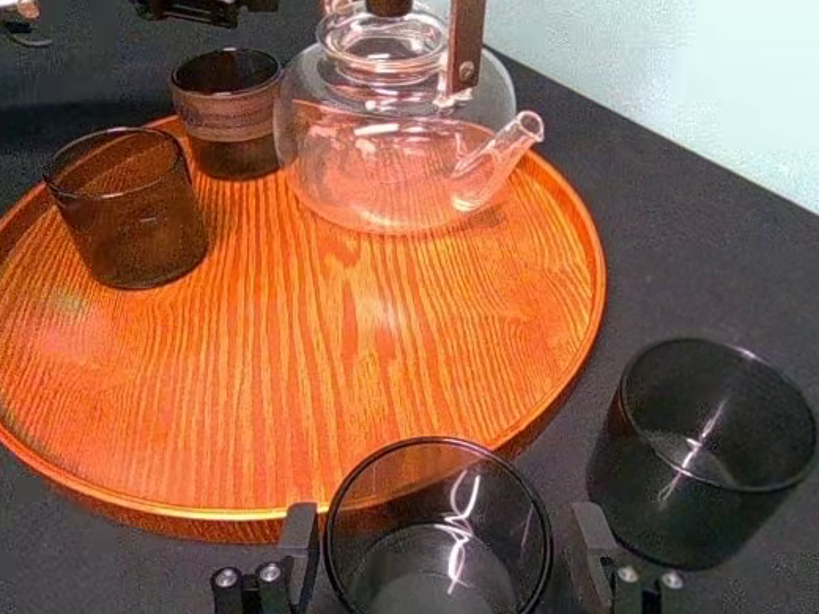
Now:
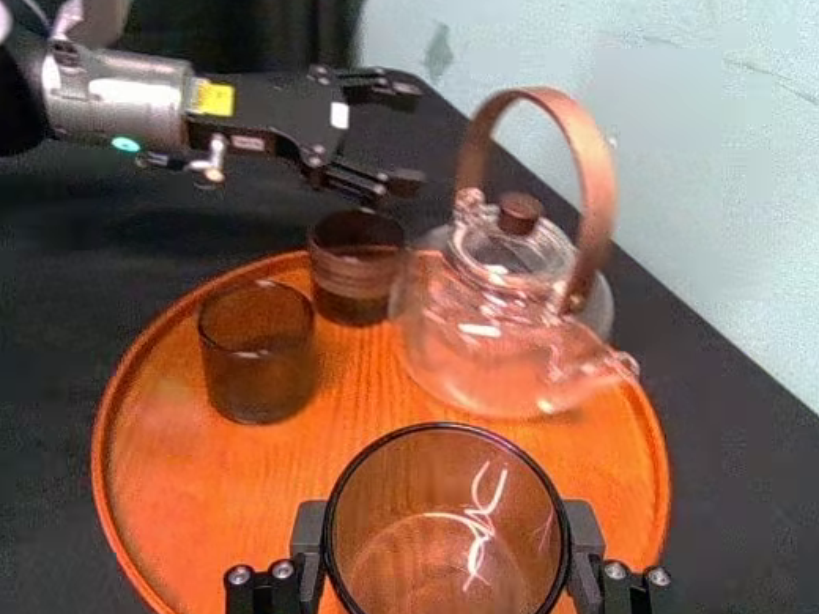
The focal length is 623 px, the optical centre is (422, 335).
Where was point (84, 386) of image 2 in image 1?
out of view
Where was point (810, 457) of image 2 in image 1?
[745, 216]
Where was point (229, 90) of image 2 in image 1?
out of view
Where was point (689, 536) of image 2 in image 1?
[633, 306]
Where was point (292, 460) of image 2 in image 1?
[194, 314]
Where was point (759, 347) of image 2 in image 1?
[680, 128]
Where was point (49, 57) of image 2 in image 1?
out of view
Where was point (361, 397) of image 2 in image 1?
[263, 243]
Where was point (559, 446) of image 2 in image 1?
[485, 250]
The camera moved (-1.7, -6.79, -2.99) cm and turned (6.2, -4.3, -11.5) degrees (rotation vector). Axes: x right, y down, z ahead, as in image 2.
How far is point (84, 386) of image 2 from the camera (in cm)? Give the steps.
Match in image 1: out of view, so can't triangulate
Estimated depth ≈ 38.1 cm
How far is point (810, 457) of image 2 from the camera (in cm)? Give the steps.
Match in image 1: (745, 216)
Lens distortion: small
With the camera's turn undone = (745, 216) rotated by (-6.2, 4.3, 11.5) degrees = (815, 354)
Disparity in y = 354 - 457 = -103 px
Pixels from centre = 354 - 335 = 19 px
Depth = (focal length × move down - pixels from centre × move ahead) / disparity = (623 × (-6.79) - 19 × (-2.99)) / (-103) = (-4230.17 - (-56.81)) / (-103) = -4173.36 / (-103) = 40.5 cm
